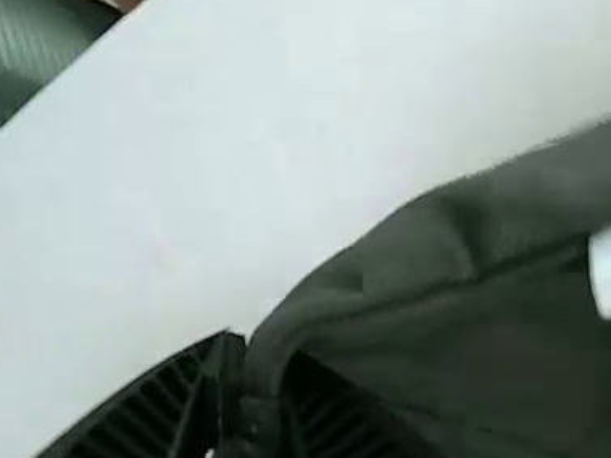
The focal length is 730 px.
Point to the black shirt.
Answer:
(527, 345)

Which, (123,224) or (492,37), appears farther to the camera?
(123,224)

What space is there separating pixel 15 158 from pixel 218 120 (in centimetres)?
19.7

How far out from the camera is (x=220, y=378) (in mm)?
119

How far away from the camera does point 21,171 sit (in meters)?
0.557

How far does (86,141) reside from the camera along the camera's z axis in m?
0.525

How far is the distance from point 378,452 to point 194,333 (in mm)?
350

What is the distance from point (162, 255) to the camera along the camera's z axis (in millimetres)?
466

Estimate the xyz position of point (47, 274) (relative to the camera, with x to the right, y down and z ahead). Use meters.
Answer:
(-0.185, 0.033, 0.518)

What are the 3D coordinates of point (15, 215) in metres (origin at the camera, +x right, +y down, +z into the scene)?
(-0.221, -0.010, 0.551)

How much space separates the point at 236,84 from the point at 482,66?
15.9cm

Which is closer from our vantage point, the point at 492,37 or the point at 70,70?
the point at 492,37

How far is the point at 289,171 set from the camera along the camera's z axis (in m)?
0.429

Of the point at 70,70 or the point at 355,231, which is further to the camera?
the point at 70,70

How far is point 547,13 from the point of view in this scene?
371mm

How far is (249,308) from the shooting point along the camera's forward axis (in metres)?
0.422

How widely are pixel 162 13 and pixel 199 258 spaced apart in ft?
0.602

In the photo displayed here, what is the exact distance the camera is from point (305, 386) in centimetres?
11.9
